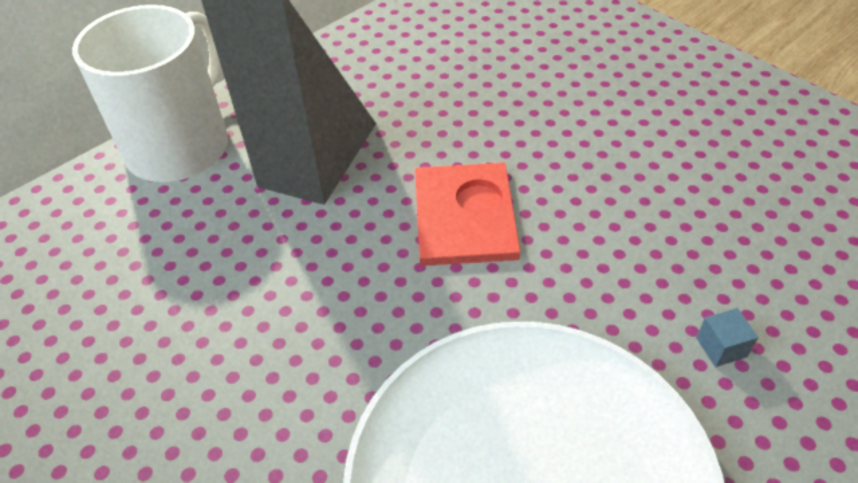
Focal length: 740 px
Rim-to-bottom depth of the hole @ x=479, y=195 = 7mm
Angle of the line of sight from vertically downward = 40 degrees
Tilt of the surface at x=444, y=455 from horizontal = 0 degrees
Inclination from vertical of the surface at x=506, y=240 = 90 degrees
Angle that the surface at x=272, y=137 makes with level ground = 90 degrees
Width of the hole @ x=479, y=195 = 36mm
